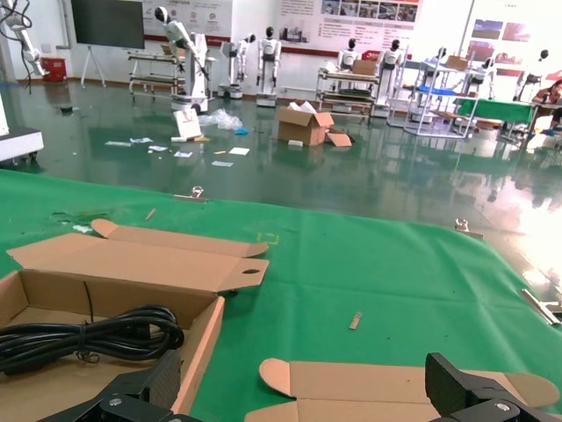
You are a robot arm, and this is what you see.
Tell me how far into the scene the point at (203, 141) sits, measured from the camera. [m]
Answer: Roughly 3.964 meters
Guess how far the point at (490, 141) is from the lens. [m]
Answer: Roughly 5.065 meters
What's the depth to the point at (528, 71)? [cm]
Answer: Roughly 487.0 centimeters
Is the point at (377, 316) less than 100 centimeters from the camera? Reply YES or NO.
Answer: YES
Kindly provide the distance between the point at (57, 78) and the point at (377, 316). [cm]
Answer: Roughly 705.9 centimeters
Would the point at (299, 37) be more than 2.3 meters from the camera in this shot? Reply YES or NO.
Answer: YES
